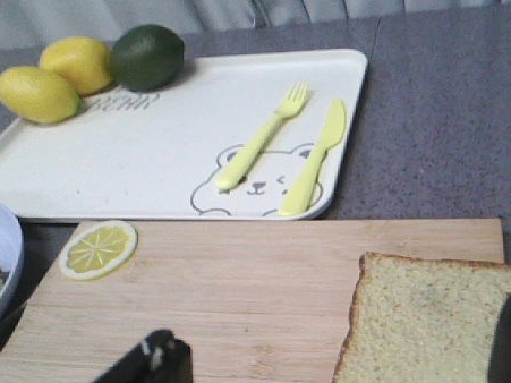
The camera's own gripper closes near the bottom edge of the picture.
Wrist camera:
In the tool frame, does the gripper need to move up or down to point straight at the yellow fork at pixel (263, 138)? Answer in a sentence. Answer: Go down.
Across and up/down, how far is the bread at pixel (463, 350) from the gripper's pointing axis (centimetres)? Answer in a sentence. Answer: The gripper should go 7.0 cm right and 10.3 cm down.
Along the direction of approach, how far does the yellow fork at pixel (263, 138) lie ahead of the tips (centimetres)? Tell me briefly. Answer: 40.2 cm forward.
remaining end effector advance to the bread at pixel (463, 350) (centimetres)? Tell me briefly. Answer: 15.7 cm along the approach axis.
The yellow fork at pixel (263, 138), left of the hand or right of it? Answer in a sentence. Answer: I'm going with left.
